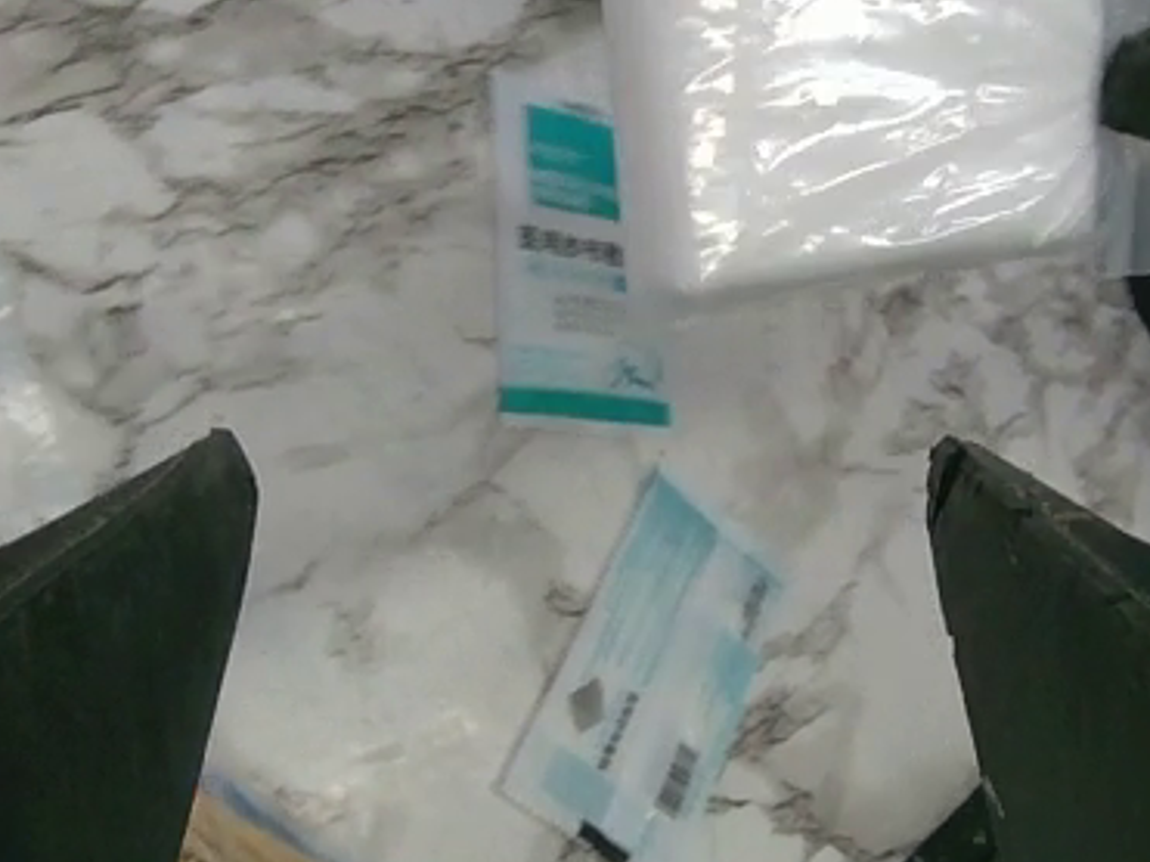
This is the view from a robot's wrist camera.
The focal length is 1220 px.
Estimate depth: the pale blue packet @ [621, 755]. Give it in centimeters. approx. 31.7 centimeters
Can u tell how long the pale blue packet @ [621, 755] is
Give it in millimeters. approx. 96 millimeters
